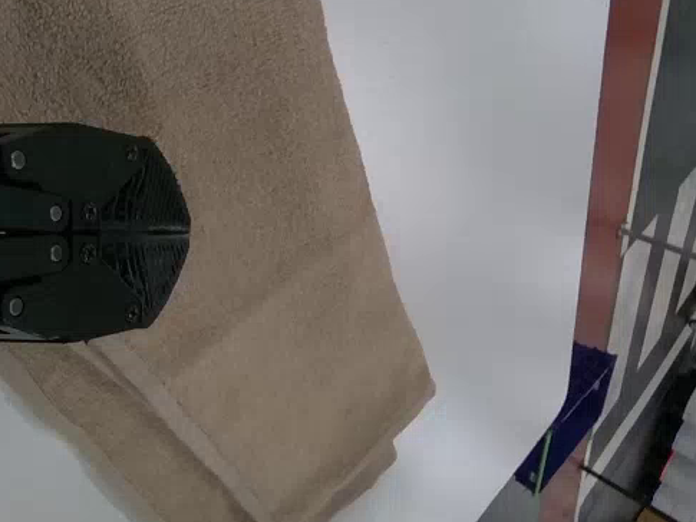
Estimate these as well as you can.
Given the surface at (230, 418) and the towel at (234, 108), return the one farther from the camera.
The surface at (230, 418).

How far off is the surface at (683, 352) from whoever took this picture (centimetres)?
Approximately 715.0 centimetres.

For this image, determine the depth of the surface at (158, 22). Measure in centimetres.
Approximately 21.4 centimetres.

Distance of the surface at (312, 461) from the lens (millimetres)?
Approximately 391 millimetres.

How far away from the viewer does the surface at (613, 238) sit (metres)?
Approximately 3.442 metres.

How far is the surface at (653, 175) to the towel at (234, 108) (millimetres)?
Approximately 3912 millimetres.

